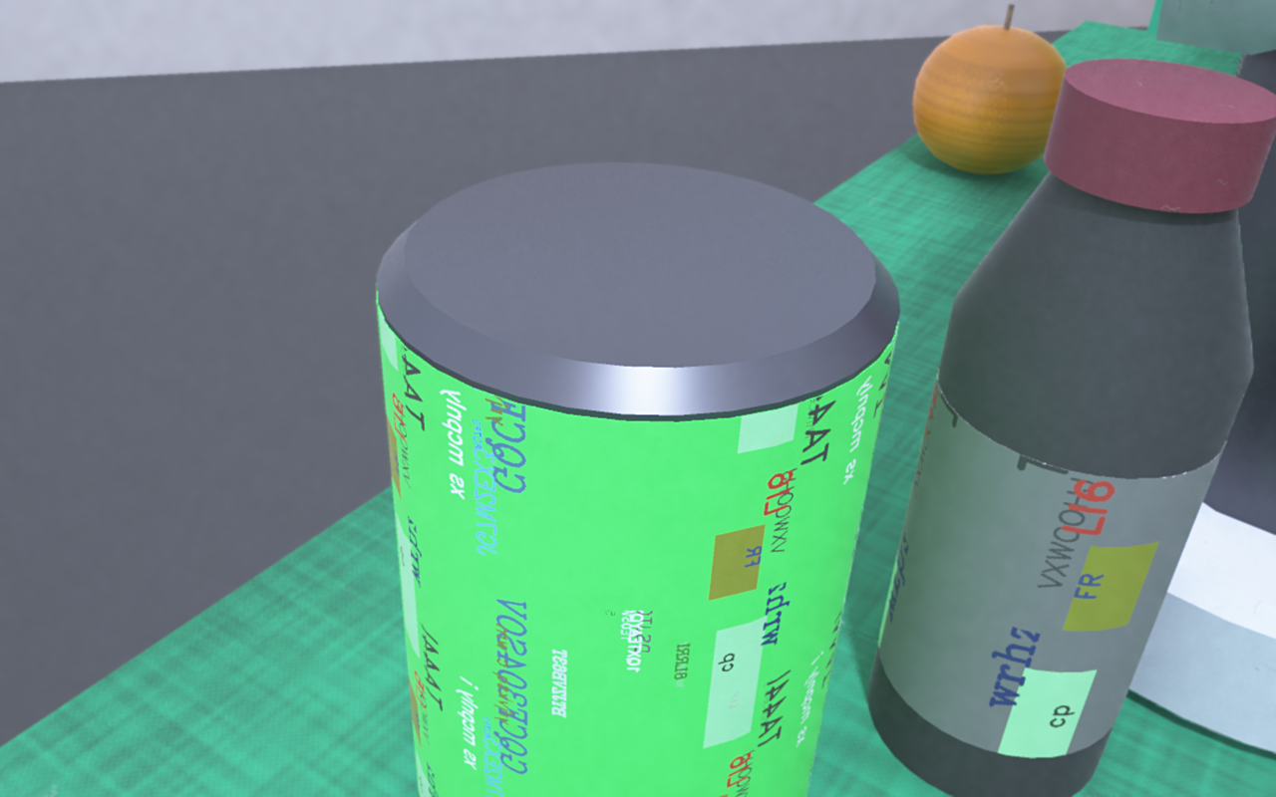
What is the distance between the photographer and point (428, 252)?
15.7 centimetres

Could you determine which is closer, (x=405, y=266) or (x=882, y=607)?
(x=405, y=266)

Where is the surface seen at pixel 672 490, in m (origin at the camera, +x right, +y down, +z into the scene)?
(0.004, 0.011, 0.139)

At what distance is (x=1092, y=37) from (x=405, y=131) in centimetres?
235.3

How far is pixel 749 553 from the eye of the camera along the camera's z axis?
0.486 ft

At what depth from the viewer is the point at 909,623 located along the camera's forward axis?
21.2 cm

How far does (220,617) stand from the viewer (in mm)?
250

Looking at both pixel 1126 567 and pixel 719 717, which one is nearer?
pixel 719 717

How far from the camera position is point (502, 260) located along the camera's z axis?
15.6cm

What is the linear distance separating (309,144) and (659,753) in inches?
109.26

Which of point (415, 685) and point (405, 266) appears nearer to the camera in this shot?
point (405, 266)

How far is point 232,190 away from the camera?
2.489 meters

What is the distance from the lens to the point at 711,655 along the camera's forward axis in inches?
6.14

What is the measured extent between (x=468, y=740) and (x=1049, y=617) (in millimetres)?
97

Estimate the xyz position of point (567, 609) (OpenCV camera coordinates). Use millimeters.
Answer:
(-9, 28, 150)

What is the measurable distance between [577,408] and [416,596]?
2.12 inches

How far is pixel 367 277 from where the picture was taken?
2173 mm
